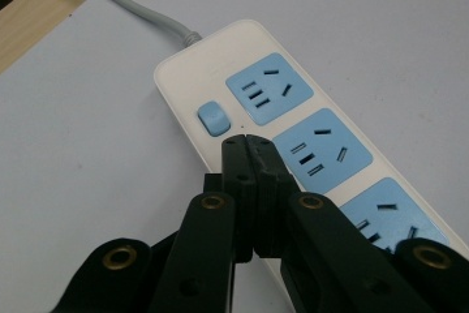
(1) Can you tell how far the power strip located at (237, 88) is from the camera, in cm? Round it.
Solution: 15 cm.
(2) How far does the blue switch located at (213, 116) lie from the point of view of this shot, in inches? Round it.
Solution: 6 in.
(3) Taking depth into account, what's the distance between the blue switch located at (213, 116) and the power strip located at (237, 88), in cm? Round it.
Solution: 2 cm.
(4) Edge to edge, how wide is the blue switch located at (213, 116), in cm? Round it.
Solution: 1 cm.
